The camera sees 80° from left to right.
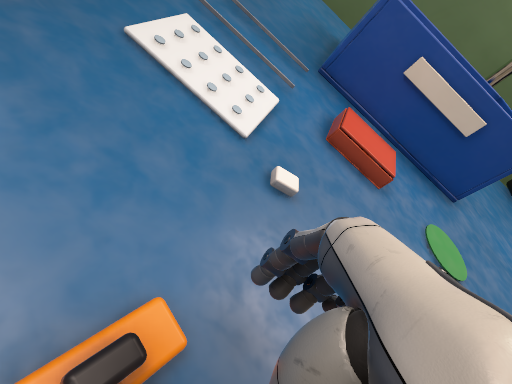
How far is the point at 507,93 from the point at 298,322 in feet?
6.105

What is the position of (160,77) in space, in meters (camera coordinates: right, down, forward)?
(-0.128, -0.153, 0.406)

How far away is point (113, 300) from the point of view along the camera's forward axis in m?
0.234

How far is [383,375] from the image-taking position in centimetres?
7.2

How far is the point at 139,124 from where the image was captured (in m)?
0.342

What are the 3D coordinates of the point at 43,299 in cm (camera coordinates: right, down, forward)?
(-14.7, 7.4, 20.9)

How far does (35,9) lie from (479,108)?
832mm

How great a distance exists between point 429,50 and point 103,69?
0.656 meters

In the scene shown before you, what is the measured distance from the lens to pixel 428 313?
0.241 feet

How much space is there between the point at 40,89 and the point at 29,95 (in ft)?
0.045

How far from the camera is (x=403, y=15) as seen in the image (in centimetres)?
64.3

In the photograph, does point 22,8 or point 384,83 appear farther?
point 384,83

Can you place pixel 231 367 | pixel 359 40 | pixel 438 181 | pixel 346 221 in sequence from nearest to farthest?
pixel 346 221 < pixel 231 367 < pixel 359 40 < pixel 438 181

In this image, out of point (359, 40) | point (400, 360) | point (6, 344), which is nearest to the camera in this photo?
point (400, 360)

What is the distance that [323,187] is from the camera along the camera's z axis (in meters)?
0.495

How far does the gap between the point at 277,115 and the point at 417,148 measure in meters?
0.459

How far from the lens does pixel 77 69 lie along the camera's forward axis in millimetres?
333

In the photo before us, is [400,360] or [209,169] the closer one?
[400,360]

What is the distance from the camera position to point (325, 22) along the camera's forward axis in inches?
43.14

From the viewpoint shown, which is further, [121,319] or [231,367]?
[231,367]

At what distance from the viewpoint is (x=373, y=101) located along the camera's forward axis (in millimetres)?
761

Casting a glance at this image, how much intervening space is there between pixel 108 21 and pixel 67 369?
41.1cm

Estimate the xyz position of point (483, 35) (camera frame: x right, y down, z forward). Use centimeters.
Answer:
(109.4, -75.2, 145.8)
